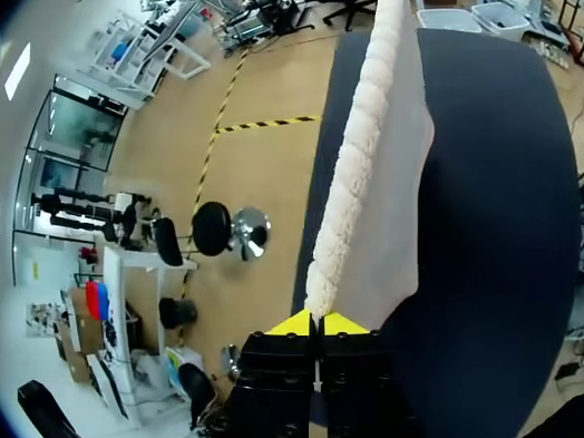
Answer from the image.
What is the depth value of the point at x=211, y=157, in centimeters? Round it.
About 190 centimeters.
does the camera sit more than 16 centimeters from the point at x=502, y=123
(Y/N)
Y.
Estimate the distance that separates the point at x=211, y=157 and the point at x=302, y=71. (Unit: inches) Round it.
Looks like 41 inches.
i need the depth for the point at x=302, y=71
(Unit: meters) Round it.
The camera is 1.58 meters from the point at x=302, y=71.
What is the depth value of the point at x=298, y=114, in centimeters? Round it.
Close to 153 centimeters.
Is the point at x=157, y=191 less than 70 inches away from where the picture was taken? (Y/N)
N.
